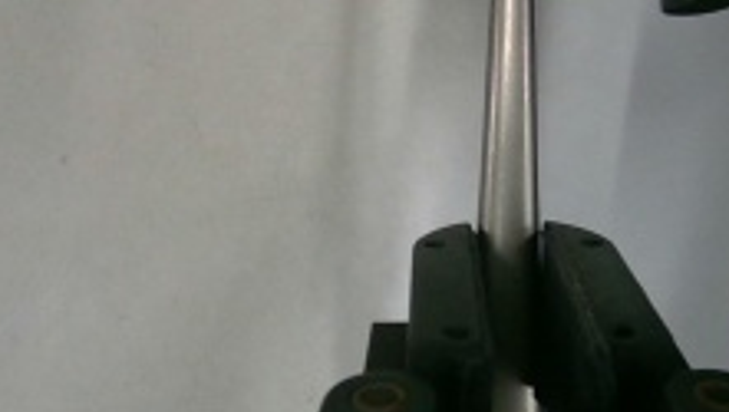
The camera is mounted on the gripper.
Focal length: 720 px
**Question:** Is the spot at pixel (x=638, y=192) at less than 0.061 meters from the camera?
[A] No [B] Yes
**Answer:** A

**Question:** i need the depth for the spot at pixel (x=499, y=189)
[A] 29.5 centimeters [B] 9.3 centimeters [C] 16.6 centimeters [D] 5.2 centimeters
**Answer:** B

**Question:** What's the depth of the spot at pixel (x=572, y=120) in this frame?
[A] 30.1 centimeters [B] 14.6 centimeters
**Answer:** B

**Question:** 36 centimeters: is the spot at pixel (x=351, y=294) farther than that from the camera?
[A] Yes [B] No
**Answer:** B

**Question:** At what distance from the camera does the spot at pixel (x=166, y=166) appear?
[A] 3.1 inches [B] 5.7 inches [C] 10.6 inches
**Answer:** B

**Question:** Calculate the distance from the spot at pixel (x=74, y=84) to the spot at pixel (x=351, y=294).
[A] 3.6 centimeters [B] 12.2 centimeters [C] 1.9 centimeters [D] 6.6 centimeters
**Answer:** D

